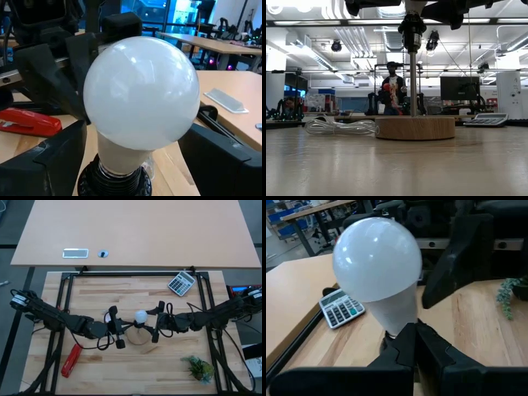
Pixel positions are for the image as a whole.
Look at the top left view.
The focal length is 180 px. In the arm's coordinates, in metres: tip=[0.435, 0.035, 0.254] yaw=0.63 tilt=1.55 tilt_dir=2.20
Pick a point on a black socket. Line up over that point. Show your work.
Black socket: at (113, 179)
Going straight down, the gripper lands at: (138, 126)
Gap right in the image ≈ -0.014 m
Gap up in the image ≈ -0.009 m
Image right, in the arm's axes = (cos(yaw), sin(yaw)) = (cos(0.63), sin(0.63)) = (0.808, 0.589)
Image up, in the arm's axes = (-sin(yaw), cos(yaw)) = (-0.589, 0.808)
Move = gap right * image right + gap up * image up = -0.014 * (0.808, 0.589) + (-0.009) * (-0.589, 0.808) = (-0.006, -0.016) m
Goal = tip + move = (0.435, 0.035) + (-0.006, -0.016) = (0.429, 0.019) m
Distance to move = sqrt((-0.006)^2 + (-0.016)^2) = 0.017 m
Lined up before moving (within 0.02 m)? 0.017 < 0.02, so yes
